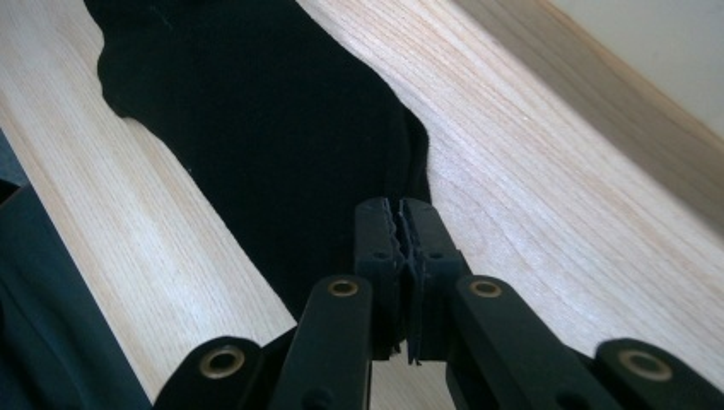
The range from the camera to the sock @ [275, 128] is 14.3 cm.
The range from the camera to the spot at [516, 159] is 13.3 cm.
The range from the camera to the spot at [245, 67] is 15.4 cm.
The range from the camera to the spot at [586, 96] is 13.2 cm.
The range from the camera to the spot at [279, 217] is 13.2 cm.
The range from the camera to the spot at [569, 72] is 13.5 cm.
